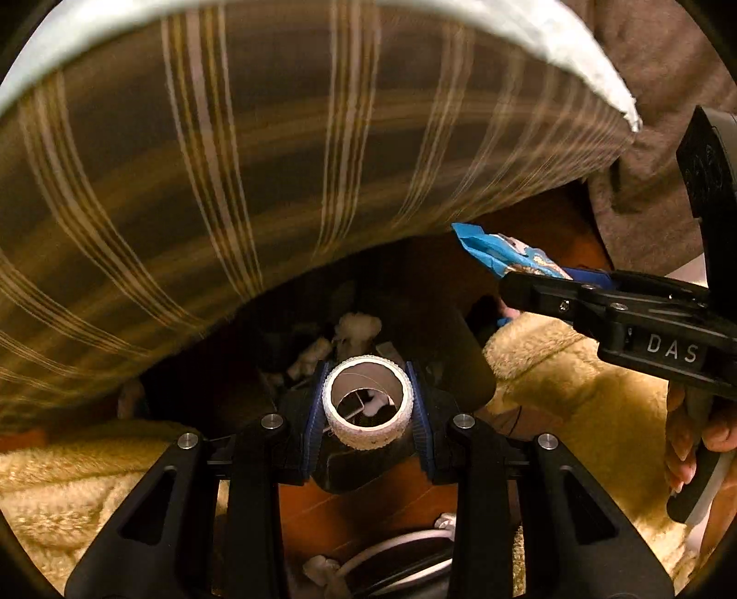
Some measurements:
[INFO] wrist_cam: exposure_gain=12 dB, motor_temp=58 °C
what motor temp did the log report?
The log reported a motor temperature of 58 °C.
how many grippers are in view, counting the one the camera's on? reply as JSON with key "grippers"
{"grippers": 2}
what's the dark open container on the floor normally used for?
Holding rubbish
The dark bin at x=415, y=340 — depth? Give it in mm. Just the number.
403
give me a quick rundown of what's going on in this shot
A gripper is holding a pale, hollow roll over a dark bin with crumpled white bits in it. On the right, a hand holds another black gripper with a blue packet in its jaws. Plaid fabric fills the top of the view, with fluffy yellowish fabric at both sides and a reddish-brown floor below.
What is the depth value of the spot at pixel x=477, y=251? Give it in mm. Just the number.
133
